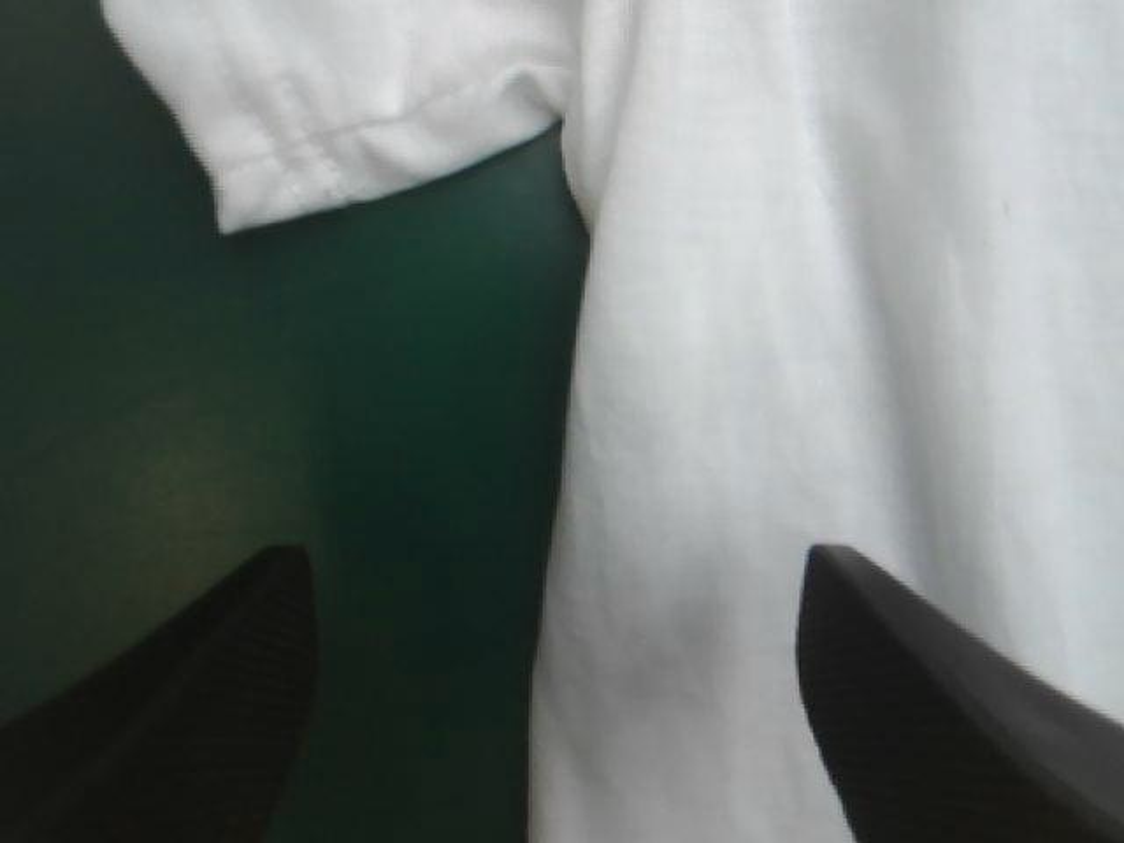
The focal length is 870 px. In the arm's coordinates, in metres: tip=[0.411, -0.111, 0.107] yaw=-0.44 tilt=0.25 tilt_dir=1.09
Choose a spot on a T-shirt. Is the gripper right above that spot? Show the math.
T-shirt: at (852, 202)
Going straight down, the gripper lands at: (563, 562)
Offset right in the image ≈ 0.046 m
Offset up in the image ≈ 0.055 m
Image right, in the arm's axes = (cos(yaw), sin(yaw)) = (cos(-0.44), sin(-0.44)) = (0.905, -0.426)
Image up, in the arm's axes = (-sin(yaw), cos(yaw)) = (0.426, 0.905)
Move = offset right · image right + offset up · image up = 0.046 · (0.905, -0.426) + 0.055 · (0.426, 0.905) = (0.065, 0.030) m
Target = tip + move = (0.411, -0.111) + (0.065, 0.030) = (0.476, -0.081) m
Distance to move = √(0.065² + 0.030²) = 0.072 m
Lined up (within 0.02 m)? 0.072 ≥ 0.02, so no
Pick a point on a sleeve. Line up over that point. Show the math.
Sleeve: at (309, 106)
Going straight down, the gripper lands at: (563, 562)
Offset right in the image ≈ -0.037 m
Offset up in the image ≈ 0.072 m
Image right, in the arm's axes = (cos(yaw), sin(yaw)) = (cos(-0.44), sin(-0.44)) = (0.905, -0.426)
Image up, in the arm's axes = (-sin(yaw), cos(yaw)) = (0.426, 0.905)
Move = offset right · image right + offset up · image up = -0.037 · (0.905, -0.426) + 0.072 · (0.426, 0.905) = (-0.003, 0.081) m
Target = tip + move = (0.411, -0.111) + (-0.003, 0.081) = (0.408, -0.030) m
Distance to move = √((-0.003)² + 0.081²) = 0.081 m
Lined up before moving (within 0.02 m)? 0.081 ≥ 0.02, so no
